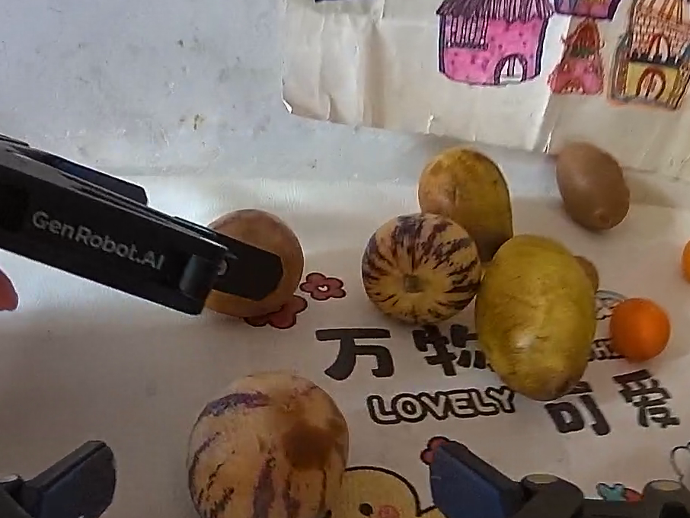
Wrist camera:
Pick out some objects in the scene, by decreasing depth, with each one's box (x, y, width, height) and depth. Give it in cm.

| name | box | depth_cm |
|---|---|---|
| brown kiwi fruit | [556, 142, 74, 90] | 33.2 |
| yellow fruit | [417, 147, 96, 114] | 29.0 |
| yellow-green potato-shaped fruit | [205, 209, 99, 109] | 24.1 |
| orange cherry tomato | [610, 298, 61, 65] | 23.9 |
| yellow-green potato-shaped fruit | [361, 213, 121, 112] | 23.3 |
| yellow-green potato-shaped fruit | [475, 235, 121, 166] | 20.5 |

